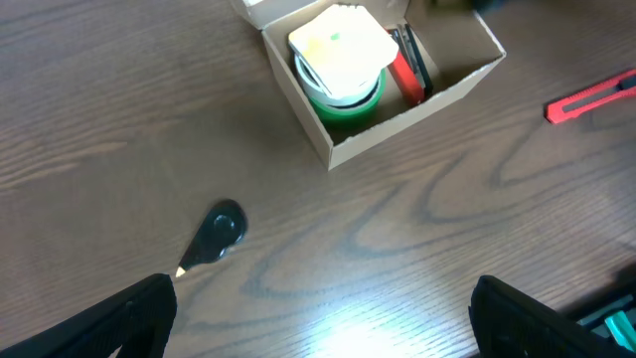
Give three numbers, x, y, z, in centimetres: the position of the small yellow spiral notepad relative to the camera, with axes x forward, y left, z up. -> (30.5, -2.4, 12.5)
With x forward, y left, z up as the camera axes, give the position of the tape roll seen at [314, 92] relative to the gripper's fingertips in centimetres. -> (21.9, 0.5, 11.8)
